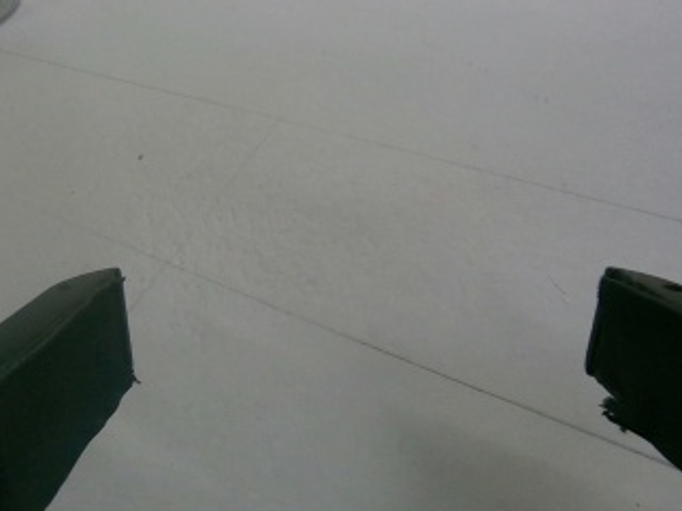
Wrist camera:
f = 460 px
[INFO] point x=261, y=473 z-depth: 13.5 cm.
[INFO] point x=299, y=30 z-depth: 27.2 cm.
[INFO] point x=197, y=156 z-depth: 21.4 cm.
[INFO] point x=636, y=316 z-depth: 8.2 cm.
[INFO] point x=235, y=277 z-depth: 17.4 cm.
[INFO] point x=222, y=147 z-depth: 21.6 cm.
